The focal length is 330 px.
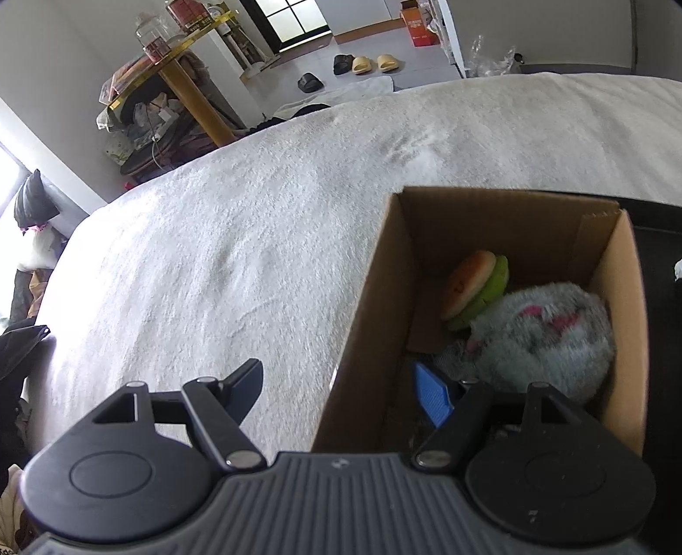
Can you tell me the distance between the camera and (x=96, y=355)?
403mm

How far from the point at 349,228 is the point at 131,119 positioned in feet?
4.25

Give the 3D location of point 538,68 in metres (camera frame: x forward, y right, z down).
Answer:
(0.886, 0.765, -0.816)

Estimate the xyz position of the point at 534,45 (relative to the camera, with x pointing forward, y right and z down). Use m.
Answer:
(0.835, 0.745, -0.899)

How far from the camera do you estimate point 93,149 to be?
3.263 feet

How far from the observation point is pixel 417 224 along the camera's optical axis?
19.5 cm

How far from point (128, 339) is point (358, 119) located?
454 millimetres

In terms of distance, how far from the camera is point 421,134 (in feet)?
1.18

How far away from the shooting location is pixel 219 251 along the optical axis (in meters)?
0.39

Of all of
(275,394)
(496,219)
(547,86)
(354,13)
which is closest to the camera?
(496,219)

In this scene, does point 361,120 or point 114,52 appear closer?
point 361,120

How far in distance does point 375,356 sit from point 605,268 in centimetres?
14.6

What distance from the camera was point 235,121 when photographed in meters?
1.32

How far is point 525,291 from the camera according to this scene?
148mm

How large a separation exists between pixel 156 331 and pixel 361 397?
1.067 feet

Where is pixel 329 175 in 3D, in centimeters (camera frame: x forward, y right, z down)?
(38.2, -1.4, -12.5)

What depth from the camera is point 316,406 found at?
0.23m

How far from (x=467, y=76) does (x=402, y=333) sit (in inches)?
50.39

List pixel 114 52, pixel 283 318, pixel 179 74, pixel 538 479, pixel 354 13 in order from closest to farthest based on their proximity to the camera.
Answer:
pixel 538 479 < pixel 283 318 < pixel 179 74 < pixel 114 52 < pixel 354 13

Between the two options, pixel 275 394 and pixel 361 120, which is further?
pixel 361 120

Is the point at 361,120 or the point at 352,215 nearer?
the point at 352,215

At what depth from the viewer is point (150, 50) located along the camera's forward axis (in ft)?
1.79

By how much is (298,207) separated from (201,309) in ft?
0.54
